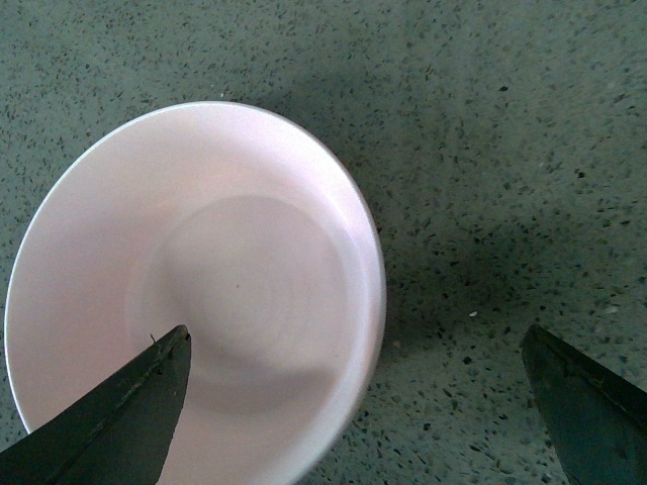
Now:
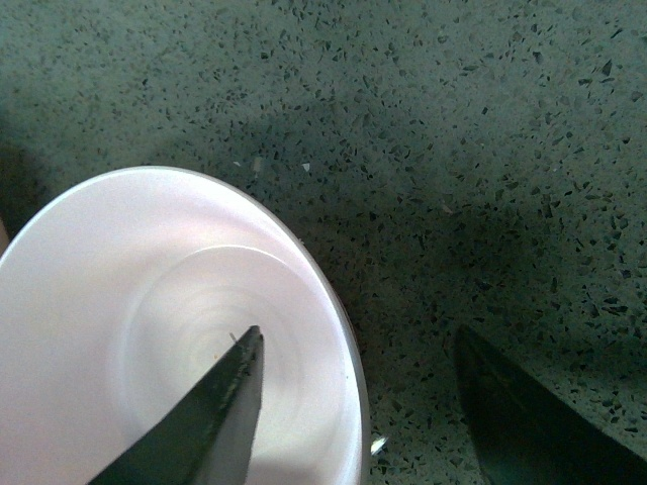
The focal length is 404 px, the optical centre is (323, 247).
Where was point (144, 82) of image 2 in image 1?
out of view
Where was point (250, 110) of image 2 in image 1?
out of view
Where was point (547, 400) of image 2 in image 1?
on the gripper
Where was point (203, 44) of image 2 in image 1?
out of view
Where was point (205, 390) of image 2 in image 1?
on the gripper
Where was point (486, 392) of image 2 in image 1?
on the gripper
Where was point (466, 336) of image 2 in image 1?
on the gripper
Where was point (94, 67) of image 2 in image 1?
out of view
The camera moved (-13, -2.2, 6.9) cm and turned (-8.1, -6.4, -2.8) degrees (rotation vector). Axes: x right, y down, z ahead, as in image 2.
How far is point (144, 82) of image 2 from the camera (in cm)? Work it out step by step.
Match in image 1: out of view, so can't triangulate
Estimated depth ≈ 16.2 cm
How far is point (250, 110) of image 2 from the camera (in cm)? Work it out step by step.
Match in image 1: out of view, so can't triangulate
Estimated depth ≈ 14.5 cm
